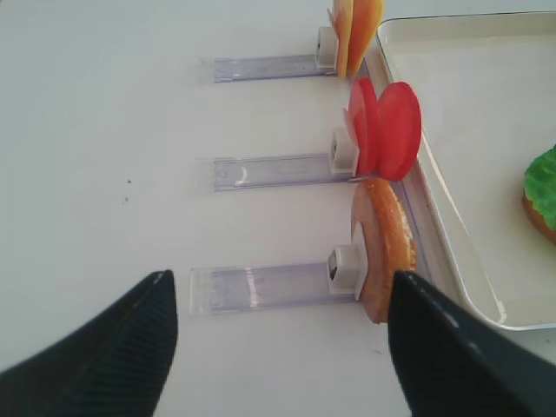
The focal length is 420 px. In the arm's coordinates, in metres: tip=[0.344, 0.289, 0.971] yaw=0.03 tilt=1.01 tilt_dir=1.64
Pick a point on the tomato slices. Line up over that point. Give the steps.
Tomato slices: pixel (387, 129)
Going straight down, the gripper lands at: (294, 411)
Gap right in the image ≈ 0.083 m
Gap up in the image ≈ 0.200 m
Image right, in the arm's axes = (cos(yaw), sin(yaw)) = (cos(0.03), sin(0.03)) = (1.000, 0.030)
Image up, in the arm's axes = (-sin(yaw), cos(yaw)) = (-0.030, 1.000)
Move = gap right × image right + gap up × image up = 0.083 × (1.000, 0.030) + 0.200 × (-0.030, 1.000) = (0.077, 0.202) m
Goal = tip + move = (0.344, 0.289) + (0.077, 0.202) = (0.421, 0.491) m
Distance to move = √(0.077² + 0.202²) = 0.216 m
Lined up already (within 0.02 m)? 0.216 ≥ 0.02, so no
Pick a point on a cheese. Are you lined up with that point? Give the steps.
Cheese: pixel (355, 27)
Going straight down, the gripper lands at: (294, 411)
Gap right in the image ≈ 0.070 m
Gap up in the image ≈ 0.325 m
Image right, in the arm's axes = (cos(yaw), sin(yaw)) = (cos(0.03), sin(0.03)) = (1.000, 0.030)
Image up, in the arm's axes = (-sin(yaw), cos(yaw)) = (-0.030, 1.000)
Move = gap right × image right + gap up × image up = 0.070 × (1.000, 0.030) + 0.325 × (-0.030, 1.000) = (0.060, 0.327) m
Goal = tip + move = (0.344, 0.289) + (0.060, 0.327) = (0.404, 0.616) m
Distance to move = √(0.060² + 0.327²) = 0.332 m
Lined up (within 0.02 m)? 0.332 ≥ 0.02, so no
